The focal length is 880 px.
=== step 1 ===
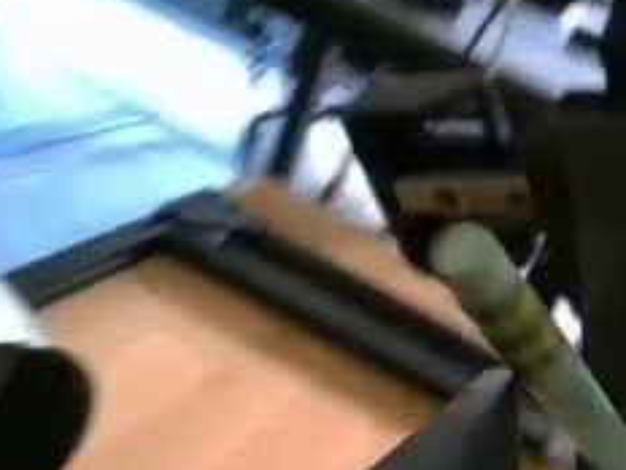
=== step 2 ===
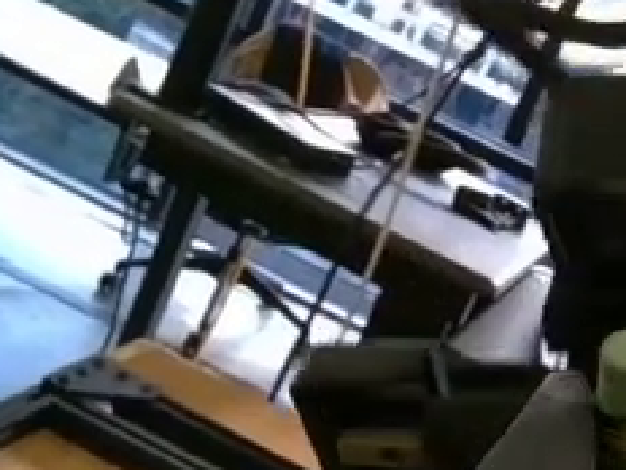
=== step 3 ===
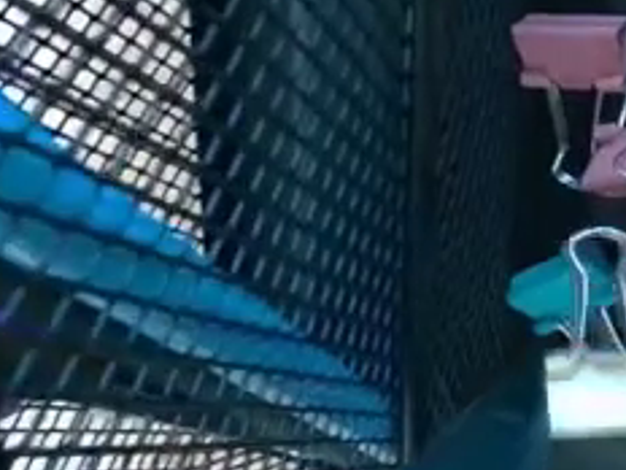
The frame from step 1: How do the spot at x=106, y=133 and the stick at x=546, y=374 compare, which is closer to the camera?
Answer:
The stick at x=546, y=374
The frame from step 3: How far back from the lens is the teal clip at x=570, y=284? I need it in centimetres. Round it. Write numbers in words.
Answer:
Thirteen centimetres
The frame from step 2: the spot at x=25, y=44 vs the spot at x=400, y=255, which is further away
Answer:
The spot at x=25, y=44
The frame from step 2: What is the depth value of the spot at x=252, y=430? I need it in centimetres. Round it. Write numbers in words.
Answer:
Seventy centimetres
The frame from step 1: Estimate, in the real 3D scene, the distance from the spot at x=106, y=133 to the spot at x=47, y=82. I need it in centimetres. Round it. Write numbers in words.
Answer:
Thirty-seven centimetres
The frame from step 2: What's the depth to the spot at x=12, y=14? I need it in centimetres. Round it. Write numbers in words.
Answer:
Two hundred forty-nine centimetres
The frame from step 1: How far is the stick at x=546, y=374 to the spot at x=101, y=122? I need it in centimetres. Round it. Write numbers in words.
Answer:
Three hundred eight centimetres
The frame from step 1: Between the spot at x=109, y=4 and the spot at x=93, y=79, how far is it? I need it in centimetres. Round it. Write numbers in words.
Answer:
Seventy-three centimetres
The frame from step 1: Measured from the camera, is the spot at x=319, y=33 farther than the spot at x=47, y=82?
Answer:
No
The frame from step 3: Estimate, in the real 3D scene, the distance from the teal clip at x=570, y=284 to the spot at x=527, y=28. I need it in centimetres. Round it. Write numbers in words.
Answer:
Four centimetres
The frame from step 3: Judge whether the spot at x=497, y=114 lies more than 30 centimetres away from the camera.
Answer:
No
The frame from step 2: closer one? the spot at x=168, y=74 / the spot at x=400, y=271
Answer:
The spot at x=400, y=271
